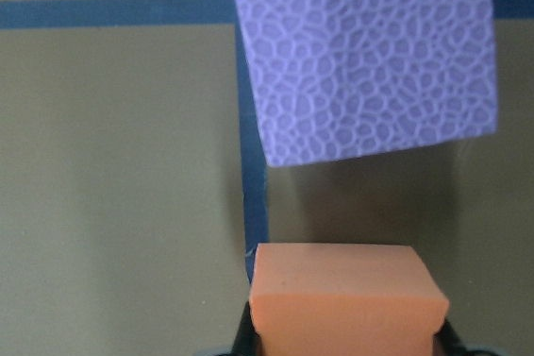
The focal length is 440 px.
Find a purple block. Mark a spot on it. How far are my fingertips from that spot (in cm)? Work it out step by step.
Where the fingertips would meet: pixel (341, 322), depth ≈ 15.9 cm
Purple block: pixel (361, 73), depth ≈ 10.5 cm
Forward = object depth - fingertip depth = 10.5 - 15.9 = -5.4 cm
Right of the fingertips ≈ 0.1 cm
Down from the fingertips ≈ -7.3 cm
Total distance = √(forward² + right² + down²) = √((-5.4)² + 0.1² + (-7.3)²) = 9.1 cm
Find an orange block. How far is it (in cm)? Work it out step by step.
Position in the image: (349, 315)
Edges: (261, 343), (431, 343)
Apparent size = 431 - 261 = 170 px
Actual size ≈ 5.2 cm
Depth = focal length · actual size / apparent size = 440 · 5.2 / 170 = 13.5 cm
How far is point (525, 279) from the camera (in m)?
0.19
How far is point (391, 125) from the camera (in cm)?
10.9
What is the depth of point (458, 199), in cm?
18.1
